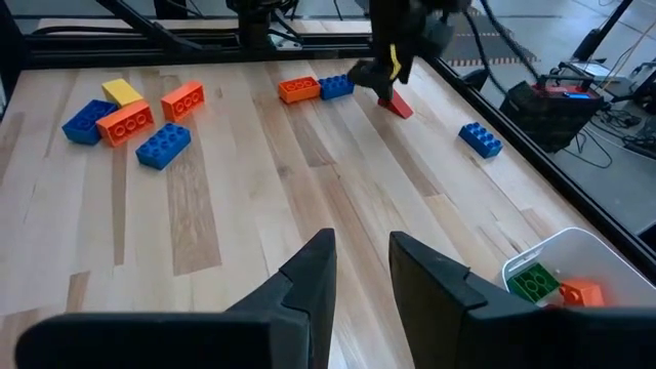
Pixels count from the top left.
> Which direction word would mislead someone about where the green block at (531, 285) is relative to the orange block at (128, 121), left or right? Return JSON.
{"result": "left"}
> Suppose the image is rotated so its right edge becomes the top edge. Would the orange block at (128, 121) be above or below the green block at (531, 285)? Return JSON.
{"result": "below"}
